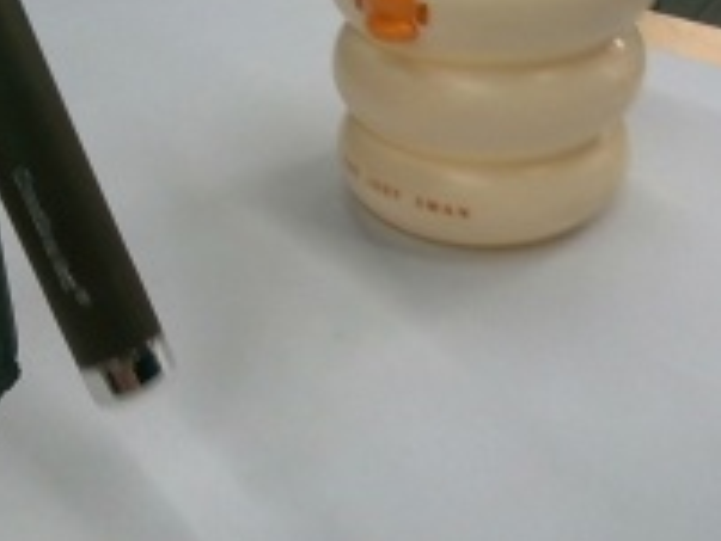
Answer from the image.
(1) From this vantage point, how far off is pixel column 457, row 266?
(A) 39.2 cm (B) 60.1 cm (C) 92.2 cm (D) 25.5 cm
Solution: D
(2) From this vantage point, how far off is pixel column 335, row 180?
(A) 54.5 cm (B) 29.9 cm
Solution: B
(3) From this vantage point, how far off is pixel column 213, row 496?
(A) 18.8 cm (B) 31.0 cm
Solution: A
(4) From this vantage point, how far off is pixel column 112, row 478?
(A) 6.0 cm (B) 34.5 cm (C) 19.3 cm (D) 10.8 cm
Solution: C
(5) From this vantage point, how far off is pixel column 98, row 295?
(A) 68.4 cm (B) 15.0 cm (C) 32.1 cm (D) 146.1 cm
Solution: B
(6) From this vantage point, how far off is pixel column 443, row 360?
(A) 39.0 cm (B) 22.2 cm
Solution: B
(7) Would you say pixel column 184, row 449 sits under 40 cm away from the camera?
(A) Yes (B) No
Solution: A
(8) In the actual world, pixel column 443, row 360 is how far from pixel column 98, row 295?
(A) 10.5 cm (B) 21.9 cm
Solution: A
